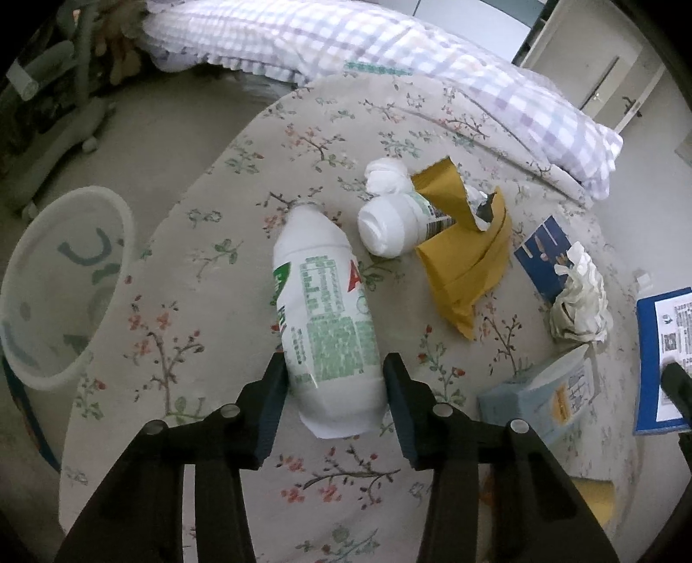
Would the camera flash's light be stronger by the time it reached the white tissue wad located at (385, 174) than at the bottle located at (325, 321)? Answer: no
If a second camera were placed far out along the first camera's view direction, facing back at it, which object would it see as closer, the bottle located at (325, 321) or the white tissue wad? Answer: the white tissue wad
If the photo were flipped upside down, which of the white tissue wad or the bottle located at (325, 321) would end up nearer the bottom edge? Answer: the white tissue wad
